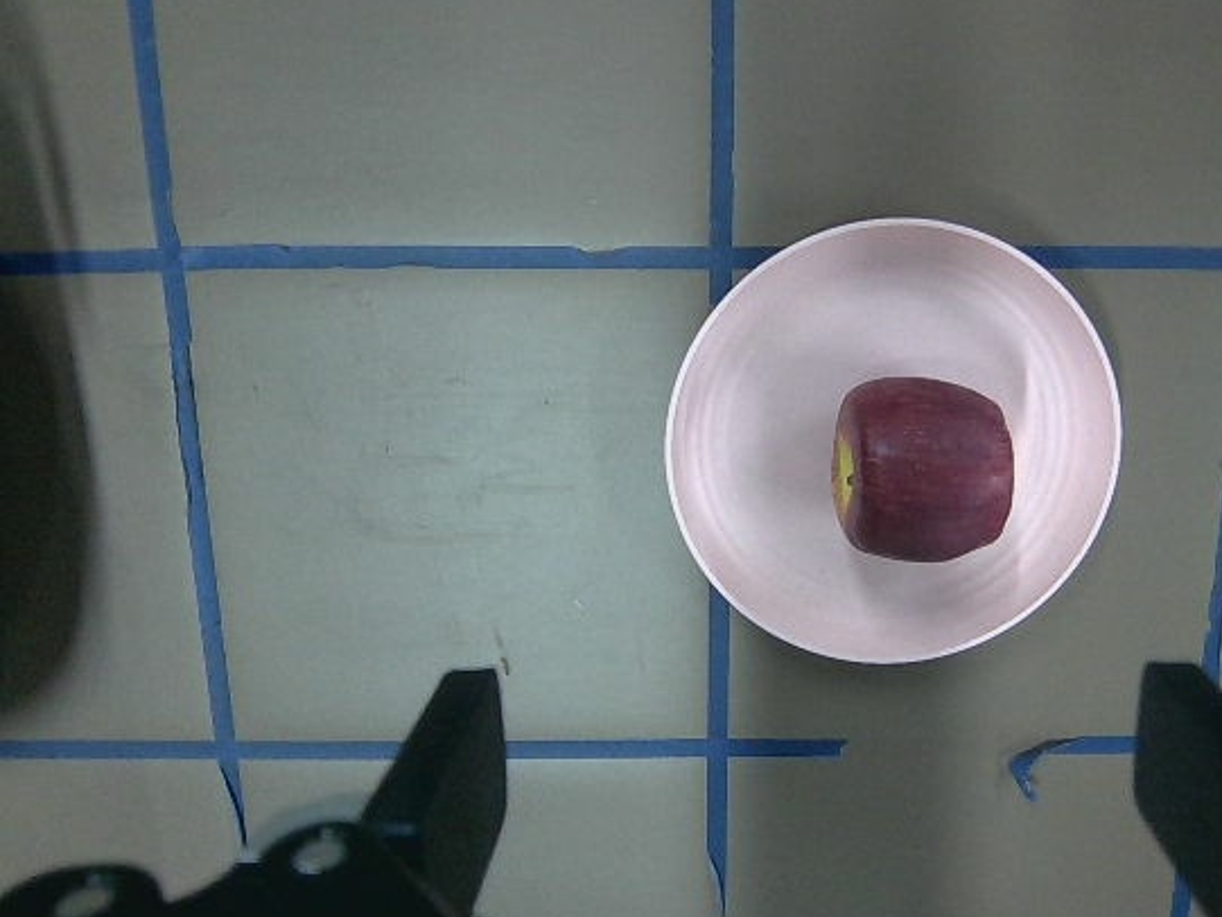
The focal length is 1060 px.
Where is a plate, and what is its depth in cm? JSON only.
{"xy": [861, 303], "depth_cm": 46.4}
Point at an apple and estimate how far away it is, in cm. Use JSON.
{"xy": [920, 446], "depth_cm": 40.3}
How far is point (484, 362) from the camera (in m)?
0.471
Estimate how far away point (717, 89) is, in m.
0.446
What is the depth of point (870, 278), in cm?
45.8
